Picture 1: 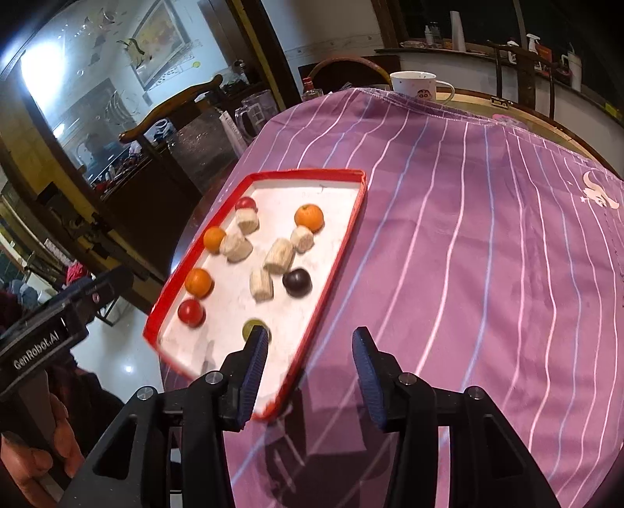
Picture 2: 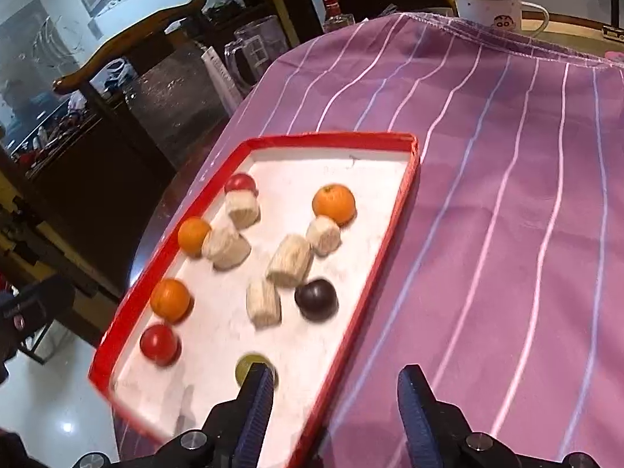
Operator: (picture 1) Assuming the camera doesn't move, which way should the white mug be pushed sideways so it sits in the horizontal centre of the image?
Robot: left
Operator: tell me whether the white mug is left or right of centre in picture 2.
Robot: right
